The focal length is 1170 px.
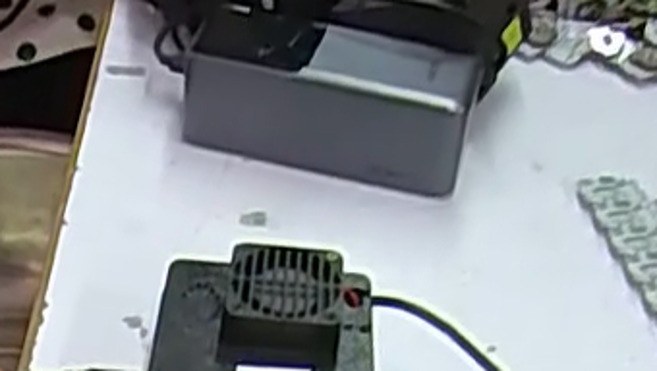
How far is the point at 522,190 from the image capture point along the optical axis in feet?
1.88

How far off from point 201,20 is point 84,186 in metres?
0.11

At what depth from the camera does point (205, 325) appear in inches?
16.40

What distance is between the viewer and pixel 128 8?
0.67 m

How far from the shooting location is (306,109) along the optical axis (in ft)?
1.76

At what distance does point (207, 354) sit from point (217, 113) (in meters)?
0.17

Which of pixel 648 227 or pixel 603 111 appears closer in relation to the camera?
pixel 648 227

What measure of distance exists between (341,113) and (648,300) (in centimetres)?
15.6

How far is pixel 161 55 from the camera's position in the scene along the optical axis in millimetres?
606

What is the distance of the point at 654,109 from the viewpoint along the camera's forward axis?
642 millimetres

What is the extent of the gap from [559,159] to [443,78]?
0.08 metres

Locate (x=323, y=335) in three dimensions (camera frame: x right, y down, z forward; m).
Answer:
(-0.002, 0.051, 0.402)

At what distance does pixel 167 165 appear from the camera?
0.56m

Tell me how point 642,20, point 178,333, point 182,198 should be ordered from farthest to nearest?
point 642,20
point 182,198
point 178,333

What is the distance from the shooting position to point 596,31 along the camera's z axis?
0.70 m

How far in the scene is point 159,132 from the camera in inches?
22.76

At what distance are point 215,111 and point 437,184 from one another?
0.11 meters

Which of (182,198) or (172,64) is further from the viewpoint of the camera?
(172,64)

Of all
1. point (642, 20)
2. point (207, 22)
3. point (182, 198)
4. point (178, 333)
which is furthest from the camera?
point (642, 20)

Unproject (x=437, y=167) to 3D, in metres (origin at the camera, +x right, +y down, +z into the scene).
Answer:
(0.050, -0.008, 0.542)

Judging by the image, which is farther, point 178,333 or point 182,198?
point 182,198

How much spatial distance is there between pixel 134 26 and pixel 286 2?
0.11 m

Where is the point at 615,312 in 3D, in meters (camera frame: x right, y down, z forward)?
(0.121, 0.054, 0.503)
